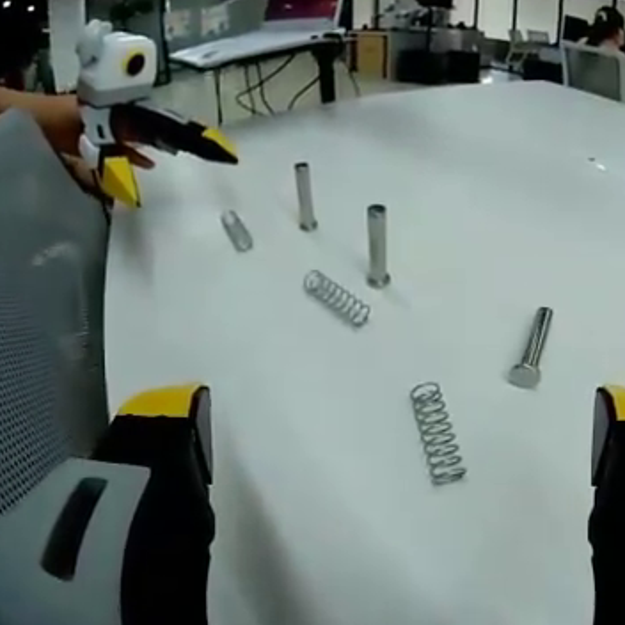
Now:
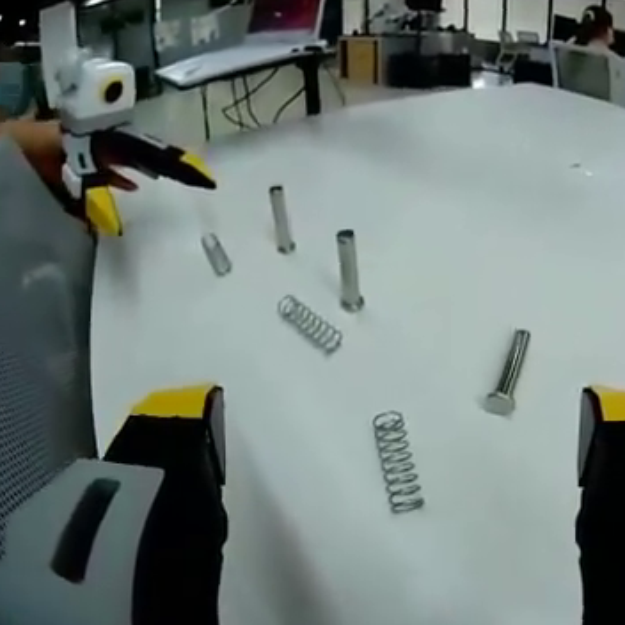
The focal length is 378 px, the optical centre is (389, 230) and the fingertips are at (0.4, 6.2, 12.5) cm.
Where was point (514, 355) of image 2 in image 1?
[537, 330]
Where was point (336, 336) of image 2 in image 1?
[364, 310]
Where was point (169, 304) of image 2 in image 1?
[188, 280]
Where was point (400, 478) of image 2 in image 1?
[440, 450]
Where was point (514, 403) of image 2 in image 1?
[539, 374]
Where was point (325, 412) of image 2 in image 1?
[356, 385]
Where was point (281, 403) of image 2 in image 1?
[308, 377]
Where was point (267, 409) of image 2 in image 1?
[293, 383]
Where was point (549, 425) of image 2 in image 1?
[571, 398]
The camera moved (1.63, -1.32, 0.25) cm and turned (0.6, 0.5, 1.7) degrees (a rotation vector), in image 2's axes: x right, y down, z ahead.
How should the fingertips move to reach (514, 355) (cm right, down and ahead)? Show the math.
Same point in image 1: (537, 330)
Lens distortion: too large to triangulate
Depth by eye ≈ 20.5 cm
Right of the camera ≈ 7.3 cm
Down from the camera ≈ 7.3 cm
From the fingertips = (right, down, depth) - fingertips = (7.3, 7.3, 20.5) - (0.4, 6.2, 12.5) = (6.9, 1.1, 8.0) cm
Is that point where the fingertips would close? no
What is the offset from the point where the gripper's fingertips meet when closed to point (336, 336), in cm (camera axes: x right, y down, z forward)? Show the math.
Same point in image 1: (364, 310)
Lens distortion: small
Corrected for the turn = (364, 310) rotated by (-0.6, -0.5, -1.7) degrees = (363, 315)
Disparity in x = 363 - 336 = 27 px
Pixels from centre = 363 - 389 = -26 px
Depth = (focal length * move right - pixels from centre * move ahead) / disparity = (378 * 1.63 - (-26) * 0.25) / 27 = (616.14 - (-6.5)) / 27 = 622.64 / 27 = 23.1 cm
Right of the camera ≈ -3.4 cm
Down from the camera ≈ 6.7 cm
From the fingertips = (right, down, depth) - fingertips = (-3.4, 6.7, 23.1) - (0.4, 6.2, 12.5) = (-3.8, 0.5, 10.6) cm
Is that point where the fingertips would close? no
